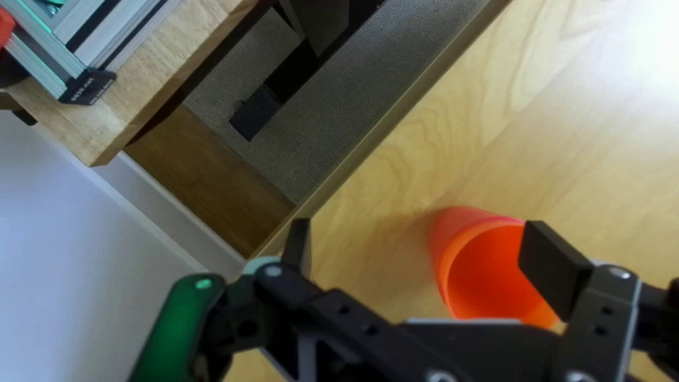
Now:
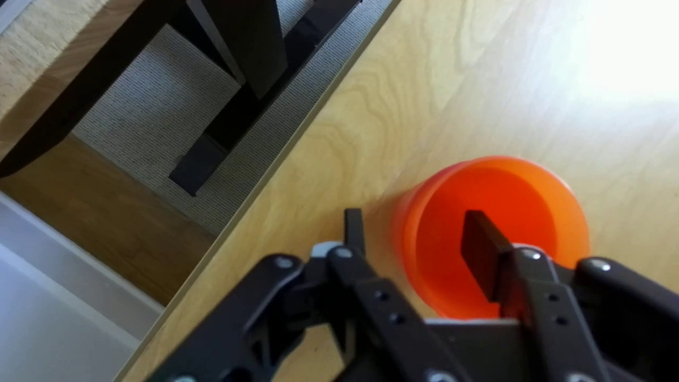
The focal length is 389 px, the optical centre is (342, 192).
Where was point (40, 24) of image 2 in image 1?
[171, 37]
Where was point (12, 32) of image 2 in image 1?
[150, 41]
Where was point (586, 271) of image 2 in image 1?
on the gripper
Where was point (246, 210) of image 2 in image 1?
[320, 206]
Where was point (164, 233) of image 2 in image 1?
[219, 169]
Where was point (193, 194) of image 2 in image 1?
[249, 139]
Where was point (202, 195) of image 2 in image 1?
[256, 139]
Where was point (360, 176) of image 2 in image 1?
[411, 192]
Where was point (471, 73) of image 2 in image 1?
[516, 118]
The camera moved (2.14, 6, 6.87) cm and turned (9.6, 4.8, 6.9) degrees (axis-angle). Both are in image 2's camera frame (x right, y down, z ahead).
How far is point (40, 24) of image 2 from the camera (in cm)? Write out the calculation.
Same point in image 1: (171, 37)
Lens distortion: small
Corrected for the turn = (171, 37) rotated by (-9.6, -4.8, -6.9) degrees = (126, 126)
Parallax in y = 126 - 24 = 102 px
Pixels from centre = 126 - 192 = -66 px
Depth = (focal length · move down - pixels from centre · move ahead) / parallax = (389 · 6 - (-66) · 6.87) / 102 = (2334 - (-453.42)) / 102 = 2787.42 / 102 = 27.3 cm
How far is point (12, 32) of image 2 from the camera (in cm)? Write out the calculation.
Same point in image 1: (150, 41)
Lens distortion: small
Corrected for the turn = (150, 41) rotated by (-9.6, -4.8, -6.9) degrees = (104, 132)
Parallax in y = 132 - 32 = 100 px
Pixels from centre = 132 - 192 = -60 px
Depth = (focal length · move down - pixels from centre · move ahead) / parallax = (389 · 6 - (-60) · 6.87) / 100 = (2334 - (-412.2)) / 100 = 2746.2 / 100 = 27.5 cm
